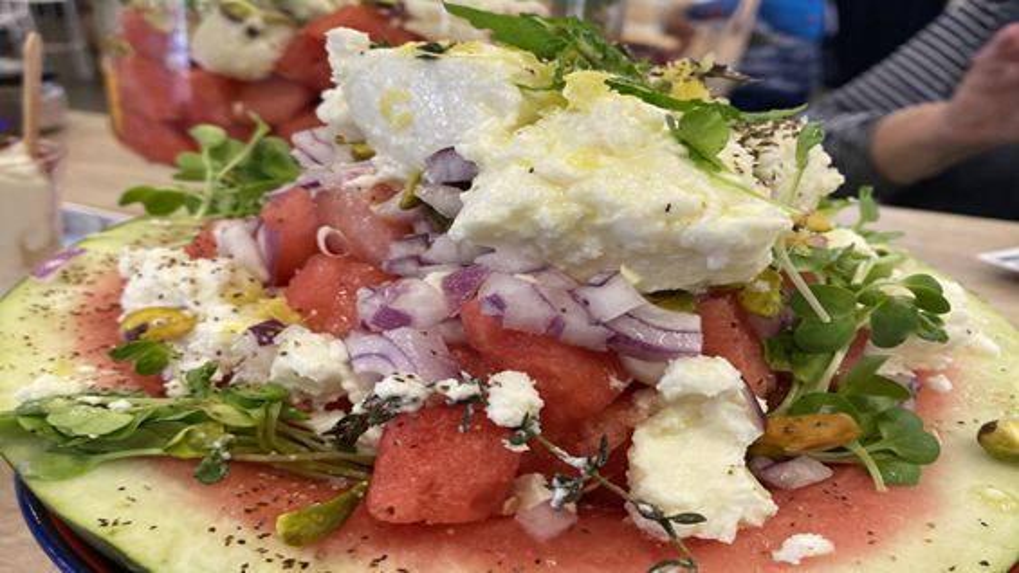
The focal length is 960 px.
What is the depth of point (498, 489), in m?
0.188
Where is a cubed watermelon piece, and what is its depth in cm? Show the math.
Pixel: (549, 366)
Edge pixels: (460, 318), (614, 399)
Apparent size = √((614 − 460)² + (399 − 318)²) = 174 px
Actual size ≈ 3.6 cm
Depth = focal length × actual size ÷ apparent size = 960 × 3.6 ÷ 174 = 19.9 cm
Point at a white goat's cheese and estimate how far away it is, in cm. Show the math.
Pixel: (698, 453)
Edge pixels: (695, 359), (702, 537)
Apparent size = √((702 − 695)² + (537 − 359)²) = 178 px
Actual size ≈ 3.5 cm
Depth = focal length × actual size ÷ apparent size = 960 × 3.5 ÷ 178 = 18.9 cm
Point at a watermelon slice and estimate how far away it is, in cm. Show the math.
Pixel: (440, 469)
Edge pixels: (372, 480), (518, 454)
Apparent size = √((518 − 372)² + (480 − 454)²) = 148 px
Actual size ≈ 2.9 cm
Depth = focal length × actual size ÷ apparent size = 960 × 2.9 ÷ 148 = 18.8 cm
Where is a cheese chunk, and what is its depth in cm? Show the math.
Pixel: (615, 199)
Edge pixels: (464, 152), (774, 238)
Apparent size = √((774 − 464)² + (238 − 152)²) = 322 px
Actual size ≈ 6.6 cm
Depth = focal length × actual size ÷ apparent size = 960 × 6.6 ÷ 322 = 19.7 cm
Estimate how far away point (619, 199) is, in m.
0.191
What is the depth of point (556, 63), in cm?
23.7
